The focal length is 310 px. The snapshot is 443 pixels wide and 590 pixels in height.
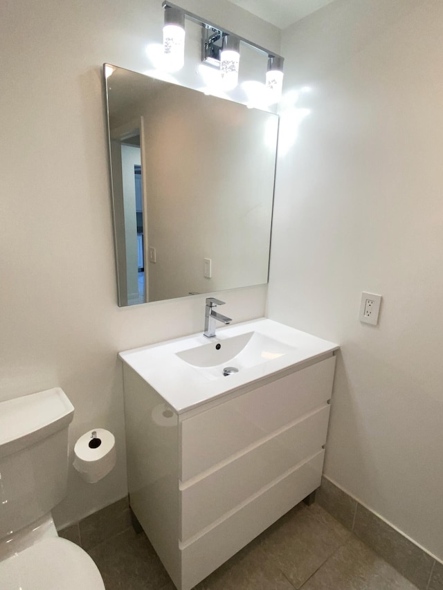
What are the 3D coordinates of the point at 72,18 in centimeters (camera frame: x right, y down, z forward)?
(-48, -89, 101)

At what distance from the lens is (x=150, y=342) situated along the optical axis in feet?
4.66

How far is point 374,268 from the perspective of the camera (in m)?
1.28

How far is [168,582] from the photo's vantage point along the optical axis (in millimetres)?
1287

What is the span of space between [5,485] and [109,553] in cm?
72

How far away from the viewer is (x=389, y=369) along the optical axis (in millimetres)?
1289

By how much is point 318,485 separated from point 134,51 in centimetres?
209

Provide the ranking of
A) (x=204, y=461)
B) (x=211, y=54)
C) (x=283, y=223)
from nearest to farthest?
(x=204, y=461), (x=211, y=54), (x=283, y=223)

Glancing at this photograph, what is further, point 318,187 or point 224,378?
point 318,187

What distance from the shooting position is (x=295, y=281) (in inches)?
63.7

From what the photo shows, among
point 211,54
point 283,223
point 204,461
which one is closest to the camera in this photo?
point 204,461

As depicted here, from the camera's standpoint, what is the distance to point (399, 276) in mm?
1205

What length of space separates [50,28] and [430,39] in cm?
122

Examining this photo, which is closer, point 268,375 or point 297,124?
point 268,375

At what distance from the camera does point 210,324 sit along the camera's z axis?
152cm

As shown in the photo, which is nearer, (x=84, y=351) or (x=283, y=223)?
(x=84, y=351)

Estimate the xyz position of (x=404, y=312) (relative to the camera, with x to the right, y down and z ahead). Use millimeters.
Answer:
(704, 69, 1211)

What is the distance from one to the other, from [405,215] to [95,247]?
1.17 meters

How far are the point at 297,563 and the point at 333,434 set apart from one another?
1.84 ft

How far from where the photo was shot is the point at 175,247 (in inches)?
56.6

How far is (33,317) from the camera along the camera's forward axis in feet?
3.65

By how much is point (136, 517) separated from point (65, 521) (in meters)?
0.30

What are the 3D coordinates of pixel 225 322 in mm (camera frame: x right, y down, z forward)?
(17, 125, 1421)
